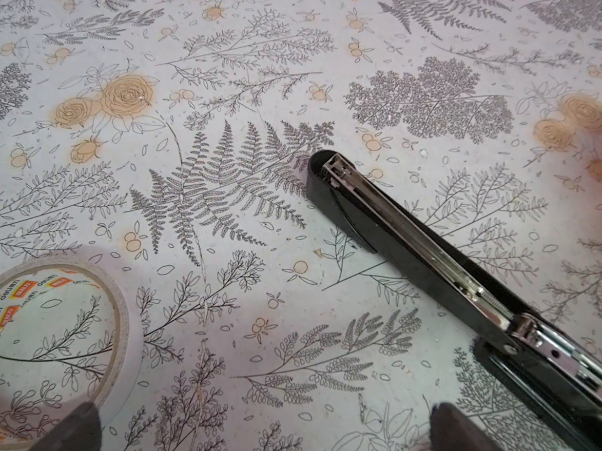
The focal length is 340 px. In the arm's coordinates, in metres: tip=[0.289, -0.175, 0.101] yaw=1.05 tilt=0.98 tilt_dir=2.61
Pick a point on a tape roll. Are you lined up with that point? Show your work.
Tape roll: pixel (40, 349)
Spot straight below the gripper: (262, 426)
Offset right in the picture ≈ -0.124 m
Offset up in the picture ≈ 0.036 m
Picture right, in the arm's axes = (cos(yaw), sin(yaw)) = (cos(1.05), sin(1.05)) = (0.498, 0.867)
Picture up, in the arm's axes = (-sin(yaw), cos(yaw)) = (-0.867, 0.498)
Move = offset right × picture right + offset up × picture up = -0.124 × (0.498, 0.867) + 0.036 × (-0.867, 0.498) = (-0.093, -0.090) m
Goal = tip + move = (0.289, -0.175) + (-0.093, -0.090) = (0.196, -0.265) m
Length of the move = √((-0.093)² + (-0.090)²) = 0.129 m
Lined up (within 0.02 m)? 0.129 ≥ 0.02, so no
